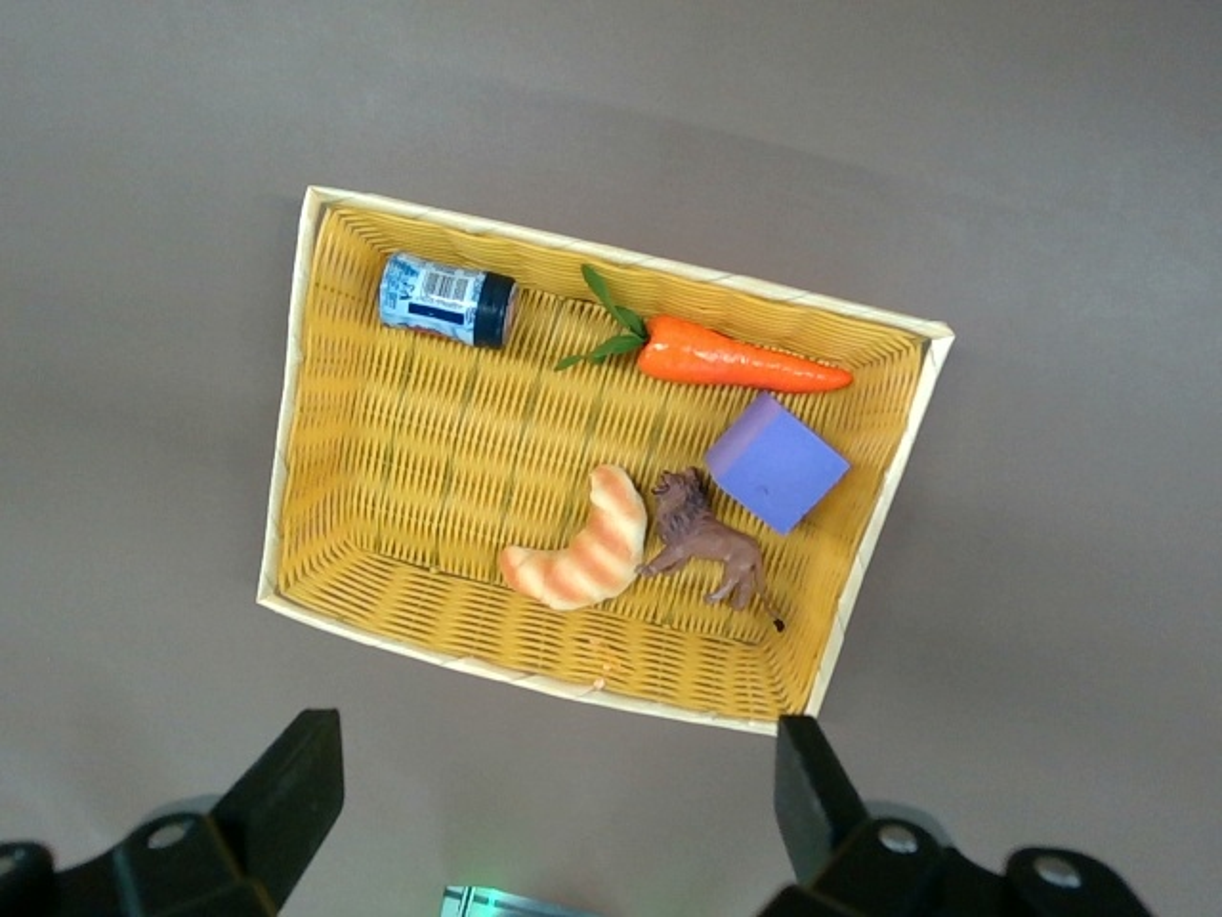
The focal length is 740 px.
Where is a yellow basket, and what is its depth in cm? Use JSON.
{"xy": [430, 453], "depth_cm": 52.3}
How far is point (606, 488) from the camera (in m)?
0.500
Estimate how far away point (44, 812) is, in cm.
62.2
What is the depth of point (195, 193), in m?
0.485
